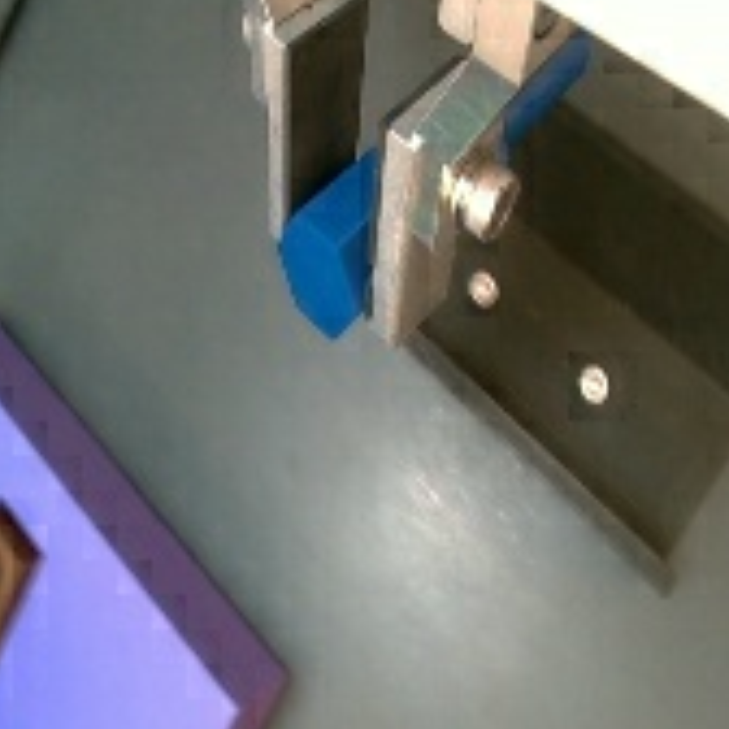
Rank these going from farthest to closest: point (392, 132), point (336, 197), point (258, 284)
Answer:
point (258, 284) → point (336, 197) → point (392, 132)

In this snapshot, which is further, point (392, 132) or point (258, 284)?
point (258, 284)

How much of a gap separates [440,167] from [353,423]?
0.188 meters

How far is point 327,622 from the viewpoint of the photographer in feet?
0.968

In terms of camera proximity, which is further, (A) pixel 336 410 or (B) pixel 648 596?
(A) pixel 336 410

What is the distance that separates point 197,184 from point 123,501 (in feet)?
0.400

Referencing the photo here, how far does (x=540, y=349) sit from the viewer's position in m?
0.274

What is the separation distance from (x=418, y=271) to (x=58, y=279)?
0.281 meters

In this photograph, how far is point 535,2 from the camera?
0.343 feet

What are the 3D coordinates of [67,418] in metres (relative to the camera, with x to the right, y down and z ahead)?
(-0.149, 0.020, 0.329)

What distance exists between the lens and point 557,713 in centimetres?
26.5

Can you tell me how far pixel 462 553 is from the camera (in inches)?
11.09

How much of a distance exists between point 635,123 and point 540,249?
0.173ft

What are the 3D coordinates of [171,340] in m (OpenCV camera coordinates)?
(-0.096, -0.009, 0.331)

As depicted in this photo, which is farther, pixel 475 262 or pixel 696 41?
pixel 475 262

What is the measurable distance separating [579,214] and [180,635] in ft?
0.636

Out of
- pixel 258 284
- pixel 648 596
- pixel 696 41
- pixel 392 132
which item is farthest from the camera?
pixel 258 284

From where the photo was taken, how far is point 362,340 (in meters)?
0.303

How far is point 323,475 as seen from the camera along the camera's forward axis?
0.991 feet

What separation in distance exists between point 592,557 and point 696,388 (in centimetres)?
6.0

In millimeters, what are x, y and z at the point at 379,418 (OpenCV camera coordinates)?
(6, 18, 297)

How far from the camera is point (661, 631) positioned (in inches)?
10.16

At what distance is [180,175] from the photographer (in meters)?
0.339
